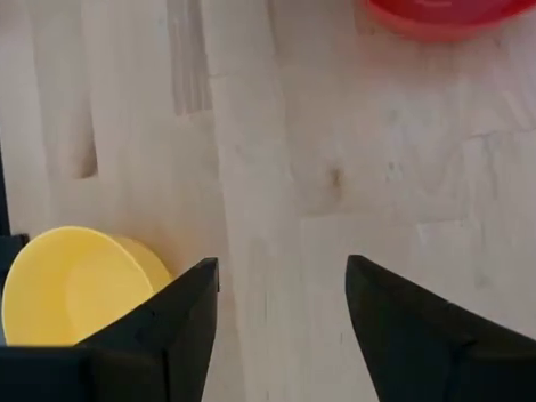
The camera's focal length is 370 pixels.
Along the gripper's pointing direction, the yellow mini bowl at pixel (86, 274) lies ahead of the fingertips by 14.4 cm.
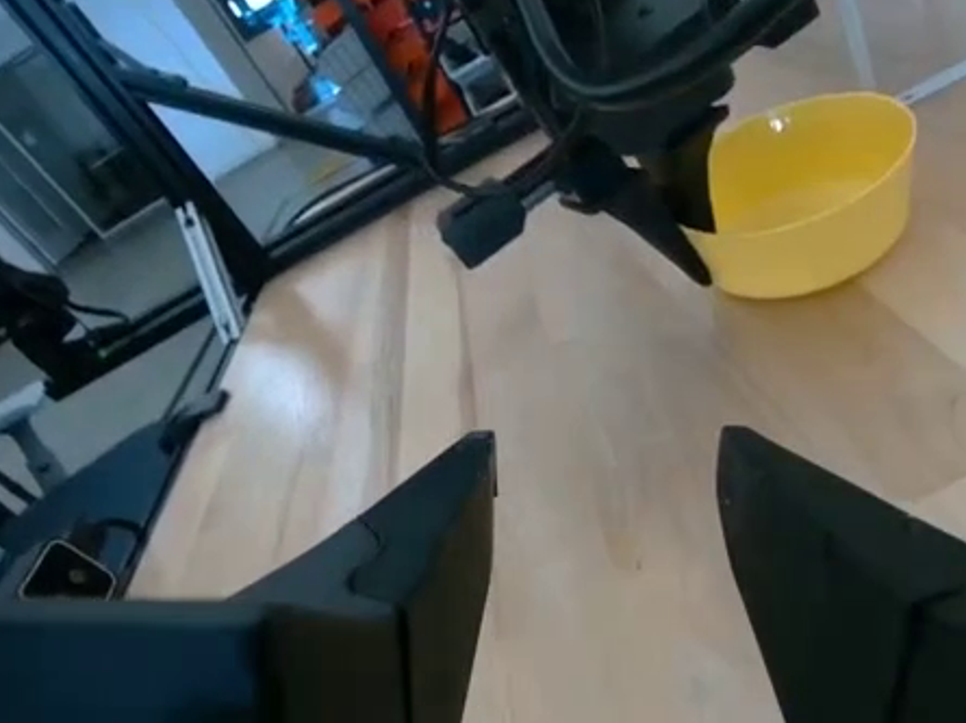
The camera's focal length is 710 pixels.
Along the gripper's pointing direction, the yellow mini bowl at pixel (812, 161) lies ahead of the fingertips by 26.6 cm.
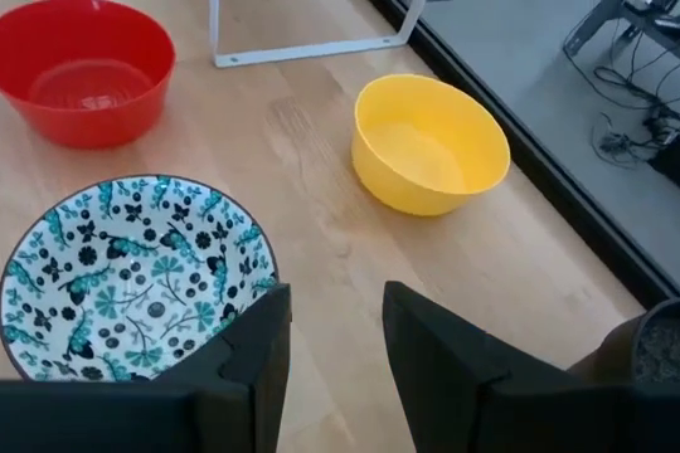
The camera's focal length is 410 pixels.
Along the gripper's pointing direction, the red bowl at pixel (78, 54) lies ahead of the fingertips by 25.1 cm.
